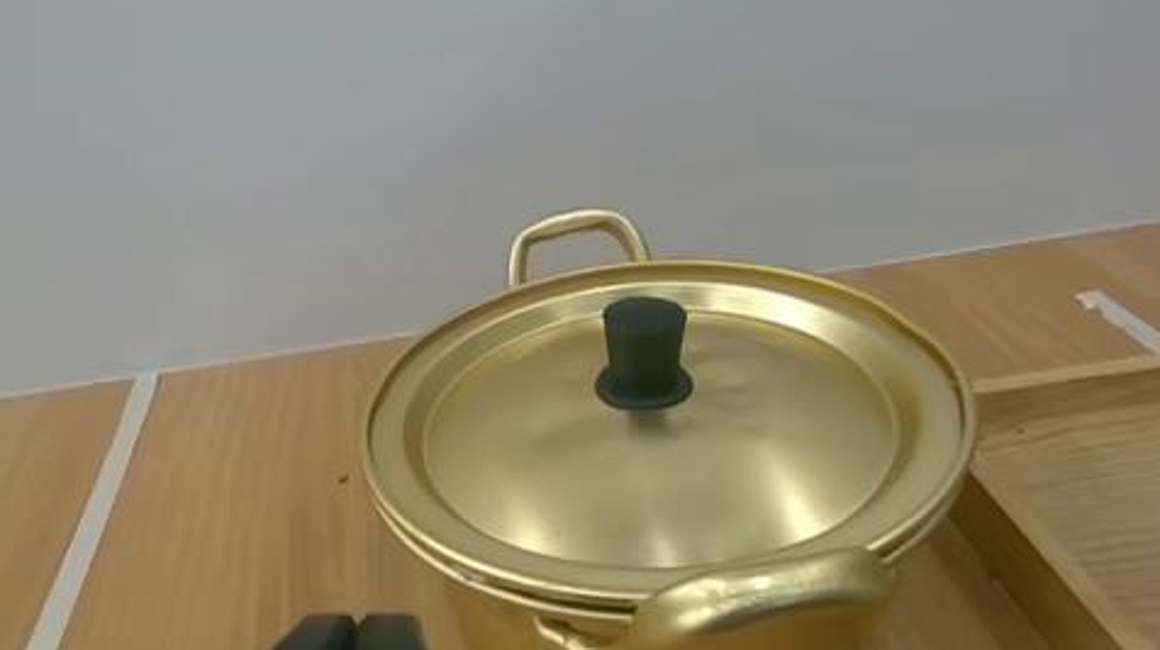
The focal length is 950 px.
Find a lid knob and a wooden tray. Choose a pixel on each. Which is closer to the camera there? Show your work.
Lid knob: pixel (642, 378), depth ≈ 26.0 cm
Wooden tray: pixel (1090, 507), depth ≈ 30.2 cm
Compare the depths: 26.0 < 30.2
Closer: lid knob
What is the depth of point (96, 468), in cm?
41.7
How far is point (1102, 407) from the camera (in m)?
0.341
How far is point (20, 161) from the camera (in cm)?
42.3
